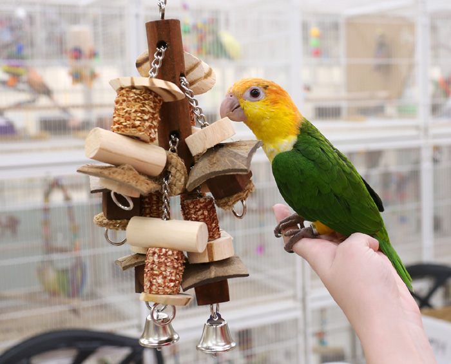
Check: the wooden block at pixel (171,73) nearer than 44 cm to camera? (Y/N) N
I'd like the distance from the camera to point (320,252). (in cm) about 70.7 cm
Can you tell if the metal chain at pixel (168,178) is more than 30 cm away from the camera? (Y/N) Y
How much farther from the viewer is point (367,211) than the wooden dowel at pixel (124,151) (cm)? about 14.3 cm
Give the depth of the silver bell at pixel (216,336) relative to the camera. (in cm) about 62.5 cm
I need the actual distance from the wooden dowel at pixel (124,151) to the silver bell at pixel (216,336), not the on-screen one. (in cm) about 18.2 cm
Give me the range from the camera to point (163,24). (in cm) about 61.2 cm
